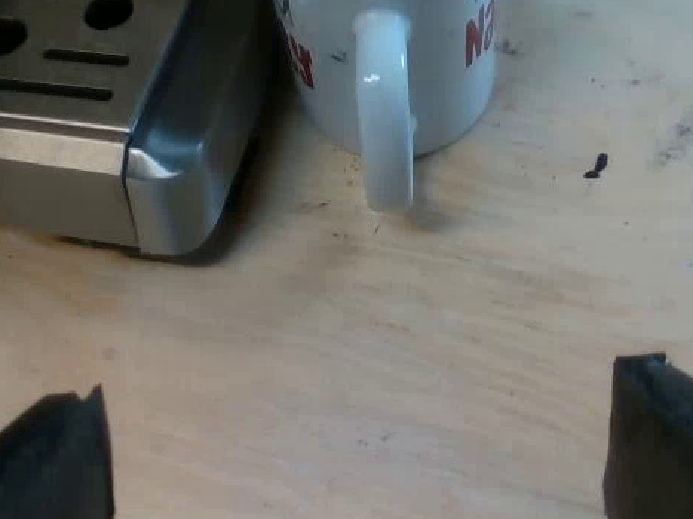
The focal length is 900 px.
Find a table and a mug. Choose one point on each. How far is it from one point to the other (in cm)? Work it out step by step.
Table: at (293, 328), depth ≈ 33.0 cm
Mug: at (382, 17), depth ≈ 29.3 cm
Difference in the image plane ≈ 10.9 cm
Depth difference = 33.0 - 29.3 = 3.7 cm
Total distance = sqrt(difference in the image plane^2 + depth difference^2) = sqrt(10.9^2 + 3.7^2) = 11.5 cm
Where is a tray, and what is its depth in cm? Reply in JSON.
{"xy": [25, 91], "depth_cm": 33.3}
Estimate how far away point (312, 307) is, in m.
0.334
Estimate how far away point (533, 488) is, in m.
0.290
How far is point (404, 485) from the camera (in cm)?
29.6
